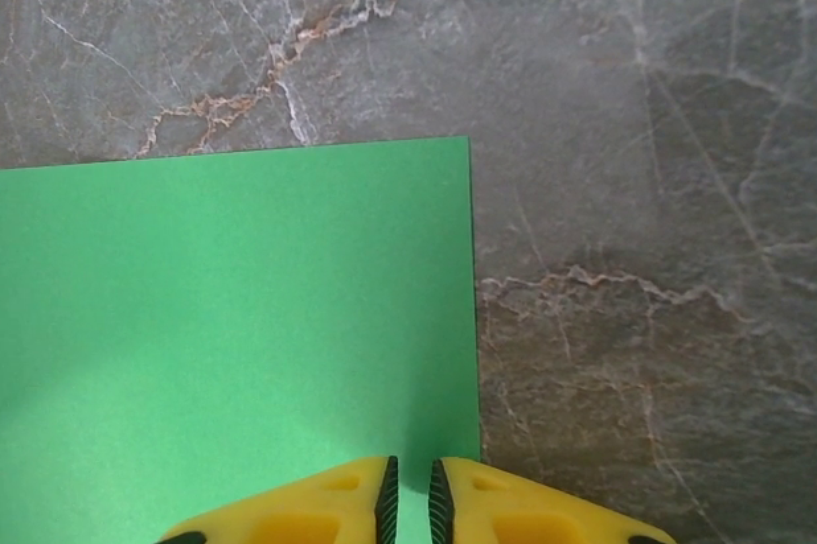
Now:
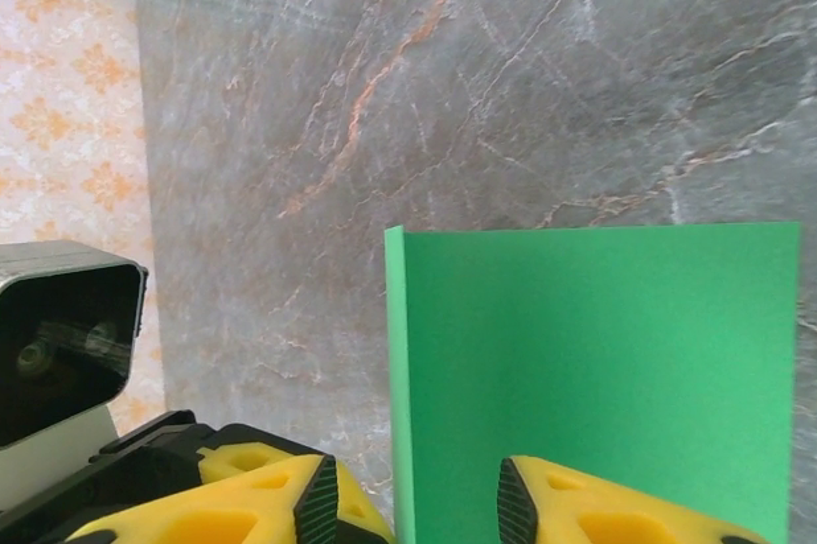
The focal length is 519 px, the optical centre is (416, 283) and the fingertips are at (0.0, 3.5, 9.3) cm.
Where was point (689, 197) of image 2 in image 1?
[306, 94]
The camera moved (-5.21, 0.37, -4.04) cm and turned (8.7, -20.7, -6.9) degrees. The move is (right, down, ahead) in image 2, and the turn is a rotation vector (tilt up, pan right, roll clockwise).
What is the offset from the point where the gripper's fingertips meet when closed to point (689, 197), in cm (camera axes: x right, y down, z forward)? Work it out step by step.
Same point in image 1: (306, 94)
Lens distortion: small
With the camera's turn undone = (306, 94) rotated by (-8.7, 20.7, 6.9) degrees = (514, 180)
Parallax in x = 514 - 689 = -175 px
Pixels from centre = 514 - 416 = 98 px
Depth = (focal length * move right - pixels from centre * move ahead) / parallax = (519 * (-5.21) - 98 * (-4.04)) / (-175) = (-2703.99 - (-395.92)) / (-175) = -2308.07 / (-175) = 13.2 cm
Right of the camera = (x - centre x) * depth / focal length = (689 - 416) * 13.2 / 519 = 6.9 cm
Down from the camera = (y - centre y) * depth / focal length = (197 - 283) * 13.2 / 519 = -2.2 cm
Offset = (right, down, depth) - fingertips = (6.9, -2.2, 13.2) - (0.0, 3.5, 9.3) = (6.9, -5.7, 3.9) cm
Would the fingertips close on that exact spot? no
